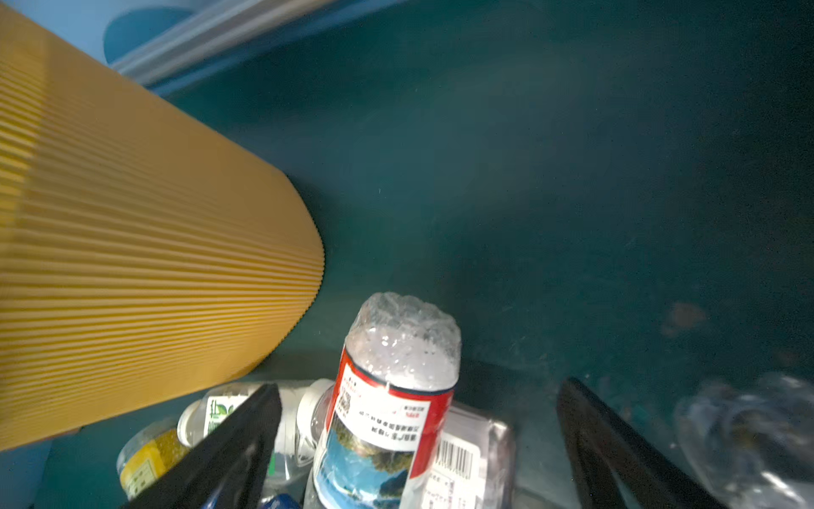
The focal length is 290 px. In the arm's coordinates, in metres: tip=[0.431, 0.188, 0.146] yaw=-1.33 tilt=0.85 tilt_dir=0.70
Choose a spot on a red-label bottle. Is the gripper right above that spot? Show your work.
Red-label bottle: pixel (392, 409)
Going straight down, the gripper lands at: (446, 374)
Error right in the picture ~ -0.021 m
Error up in the picture ~ -0.012 m
Picture right, in the arm's axes = (cos(yaw), sin(yaw)) = (cos(-1.33), sin(-1.33)) = (0.238, -0.971)
Picture up, in the arm's axes = (-sin(yaw), cos(yaw)) = (0.971, 0.238)
Move = error right * picture right + error up * picture up = -0.021 * (0.238, -0.971) + (-0.012) * (0.971, 0.238) = (-0.017, 0.018) m
Goal = tip + move = (0.431, 0.188) + (-0.017, 0.018) = (0.414, 0.206) m
Length of the move = sqrt((-0.017)**2 + 0.018**2) = 0.025 m
Lined up (within 0.02 m)? 0.025 >= 0.02, so no
